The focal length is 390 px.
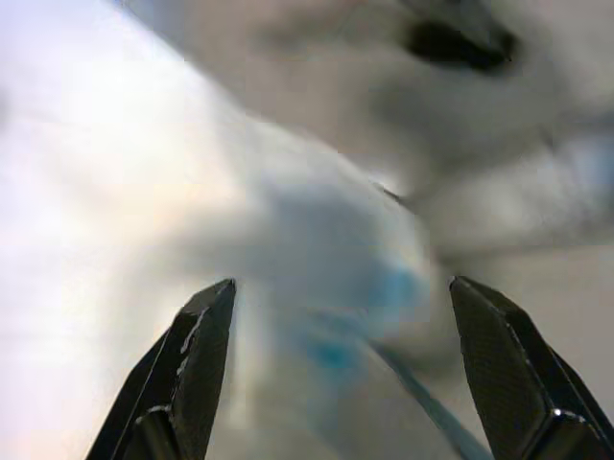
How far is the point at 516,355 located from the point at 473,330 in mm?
21

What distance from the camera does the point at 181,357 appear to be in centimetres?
7.7

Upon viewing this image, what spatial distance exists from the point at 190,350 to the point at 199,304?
0.048 ft

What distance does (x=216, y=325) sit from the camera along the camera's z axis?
0.308 feet

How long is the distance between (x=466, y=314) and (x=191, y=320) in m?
0.07

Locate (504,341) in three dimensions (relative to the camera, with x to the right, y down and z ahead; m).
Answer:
(0.041, 0.024, 0.083)

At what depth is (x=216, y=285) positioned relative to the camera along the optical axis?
0.342 feet

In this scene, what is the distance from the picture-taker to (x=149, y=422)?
6.7 centimetres

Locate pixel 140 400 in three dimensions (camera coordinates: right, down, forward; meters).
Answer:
(-0.030, 0.030, 0.069)

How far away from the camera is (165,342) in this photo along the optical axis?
0.08 metres

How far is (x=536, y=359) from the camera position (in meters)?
0.07

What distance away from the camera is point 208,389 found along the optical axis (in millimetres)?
86

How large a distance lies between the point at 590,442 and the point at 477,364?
0.03 m

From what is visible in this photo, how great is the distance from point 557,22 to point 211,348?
3.627ft

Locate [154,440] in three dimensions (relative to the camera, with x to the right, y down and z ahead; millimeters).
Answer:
(-27, 36, 67)

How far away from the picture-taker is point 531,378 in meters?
0.07

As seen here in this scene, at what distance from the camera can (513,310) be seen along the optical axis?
8.8 centimetres
